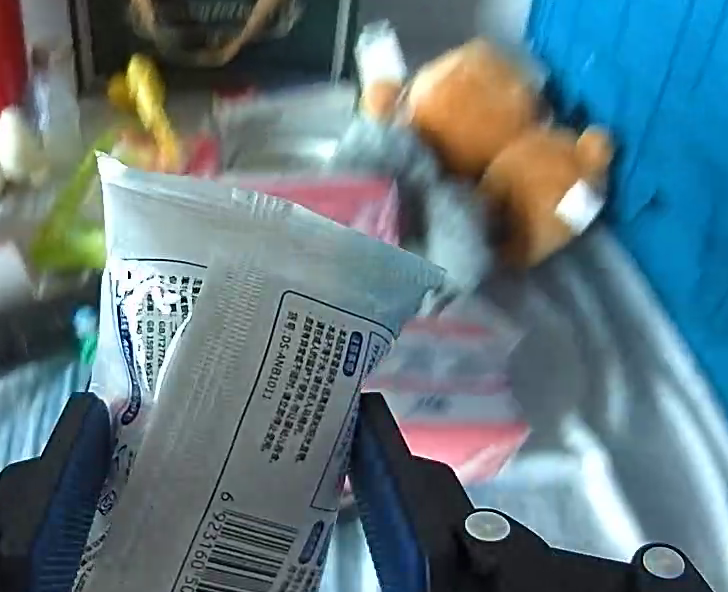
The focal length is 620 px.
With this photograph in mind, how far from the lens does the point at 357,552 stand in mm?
311

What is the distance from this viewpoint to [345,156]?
41.4 cm

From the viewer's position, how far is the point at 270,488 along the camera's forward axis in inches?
4.12

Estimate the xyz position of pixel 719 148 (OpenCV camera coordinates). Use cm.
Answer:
(22.4, -8.2, 32.7)

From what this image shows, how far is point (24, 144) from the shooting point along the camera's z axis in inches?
16.73

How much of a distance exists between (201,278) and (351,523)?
24.6 centimetres

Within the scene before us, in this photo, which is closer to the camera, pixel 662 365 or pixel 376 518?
pixel 376 518

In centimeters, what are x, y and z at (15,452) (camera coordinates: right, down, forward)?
(-19.3, 9.4, 30.3)

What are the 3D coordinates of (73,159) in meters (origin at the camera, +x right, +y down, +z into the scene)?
(-0.236, -0.112, 0.457)

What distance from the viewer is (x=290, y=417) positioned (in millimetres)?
109

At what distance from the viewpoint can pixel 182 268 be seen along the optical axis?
0.112 metres

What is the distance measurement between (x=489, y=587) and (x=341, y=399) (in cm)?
5.1

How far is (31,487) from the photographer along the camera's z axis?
0.076 metres

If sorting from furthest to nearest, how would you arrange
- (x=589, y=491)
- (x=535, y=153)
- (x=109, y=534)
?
1. (x=535, y=153)
2. (x=589, y=491)
3. (x=109, y=534)

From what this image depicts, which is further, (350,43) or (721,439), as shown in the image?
(350,43)

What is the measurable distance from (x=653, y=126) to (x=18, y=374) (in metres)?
0.447

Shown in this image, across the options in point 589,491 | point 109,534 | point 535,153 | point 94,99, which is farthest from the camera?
point 94,99

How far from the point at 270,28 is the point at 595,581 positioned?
0.572 m

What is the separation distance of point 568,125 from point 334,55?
0.816 ft

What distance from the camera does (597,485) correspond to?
0.357 meters

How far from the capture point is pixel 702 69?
0.326m

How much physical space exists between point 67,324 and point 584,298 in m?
0.366

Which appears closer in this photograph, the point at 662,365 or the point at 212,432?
the point at 212,432
